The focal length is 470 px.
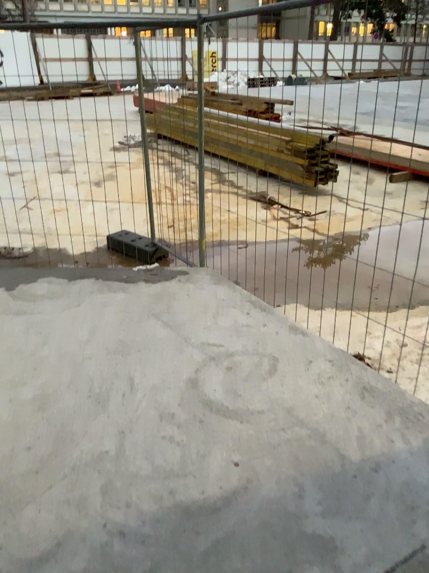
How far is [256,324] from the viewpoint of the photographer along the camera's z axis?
2.88 metres

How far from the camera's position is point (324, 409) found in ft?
6.89

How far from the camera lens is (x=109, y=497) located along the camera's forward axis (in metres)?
1.72

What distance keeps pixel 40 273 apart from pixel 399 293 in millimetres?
2821

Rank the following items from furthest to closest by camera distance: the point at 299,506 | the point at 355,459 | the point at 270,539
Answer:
the point at 355,459, the point at 299,506, the point at 270,539

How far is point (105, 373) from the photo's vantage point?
245 cm

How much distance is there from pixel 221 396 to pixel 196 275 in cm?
154

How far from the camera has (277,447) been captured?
1.90 metres

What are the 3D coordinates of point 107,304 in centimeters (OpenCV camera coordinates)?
(-73, 17, 324)

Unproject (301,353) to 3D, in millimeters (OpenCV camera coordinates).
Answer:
(474, 394, 2547)

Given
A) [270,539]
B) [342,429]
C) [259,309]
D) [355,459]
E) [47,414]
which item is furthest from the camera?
[259,309]

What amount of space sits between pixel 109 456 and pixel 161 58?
275 cm

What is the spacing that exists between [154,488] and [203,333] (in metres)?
1.17

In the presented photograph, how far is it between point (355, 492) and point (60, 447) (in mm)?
1171

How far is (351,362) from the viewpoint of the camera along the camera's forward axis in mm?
2432

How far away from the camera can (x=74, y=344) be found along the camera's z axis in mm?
2742

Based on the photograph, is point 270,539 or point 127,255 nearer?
point 270,539

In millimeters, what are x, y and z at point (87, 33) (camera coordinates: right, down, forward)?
(-839, -1635, 3146)

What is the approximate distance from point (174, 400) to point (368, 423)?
868 mm

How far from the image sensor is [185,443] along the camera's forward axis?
195 cm

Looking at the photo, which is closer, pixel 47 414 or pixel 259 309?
pixel 47 414

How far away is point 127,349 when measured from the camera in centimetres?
267

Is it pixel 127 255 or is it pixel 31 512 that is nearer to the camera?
pixel 31 512
